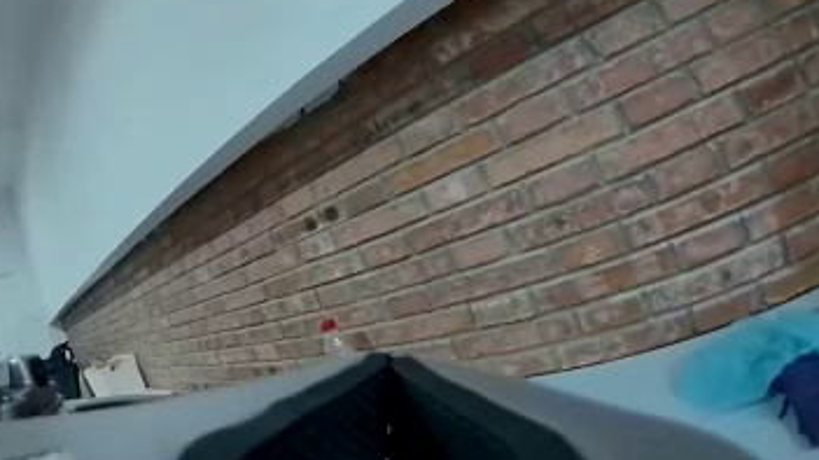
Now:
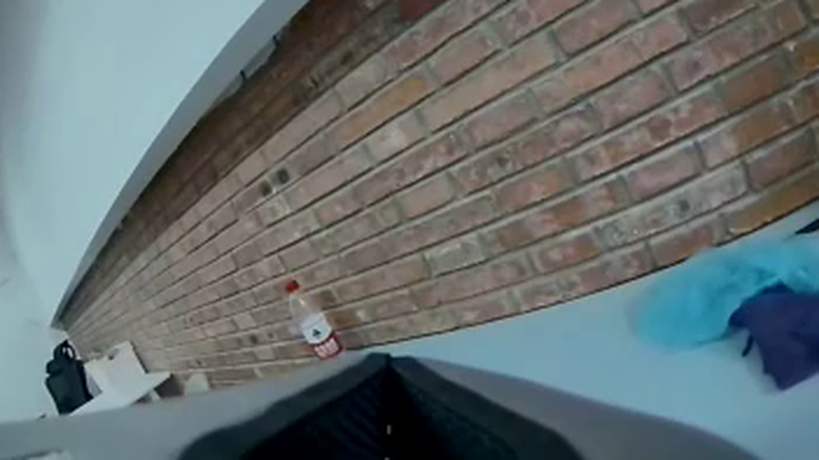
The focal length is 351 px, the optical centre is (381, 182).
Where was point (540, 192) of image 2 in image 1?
[594, 255]
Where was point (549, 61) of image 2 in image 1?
[614, 132]
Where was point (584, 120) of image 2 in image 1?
[642, 189]
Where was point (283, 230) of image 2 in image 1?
[323, 266]
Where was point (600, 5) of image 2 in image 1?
[666, 83]
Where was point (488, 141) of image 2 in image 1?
[549, 202]
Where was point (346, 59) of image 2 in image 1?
[413, 108]
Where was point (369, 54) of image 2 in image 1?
[437, 106]
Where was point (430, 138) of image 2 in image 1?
[491, 194]
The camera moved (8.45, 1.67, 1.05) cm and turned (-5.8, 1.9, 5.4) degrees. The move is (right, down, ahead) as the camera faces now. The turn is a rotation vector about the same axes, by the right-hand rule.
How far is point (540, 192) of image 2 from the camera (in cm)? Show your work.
Same point in image 1: (594, 255)
Lens distortion: too large to triangulate
Estimated depth: about 52.2 cm
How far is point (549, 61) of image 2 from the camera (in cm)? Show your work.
Same point in image 1: (614, 132)
Lens distortion: too large to triangulate
Estimated depth: about 46.8 cm
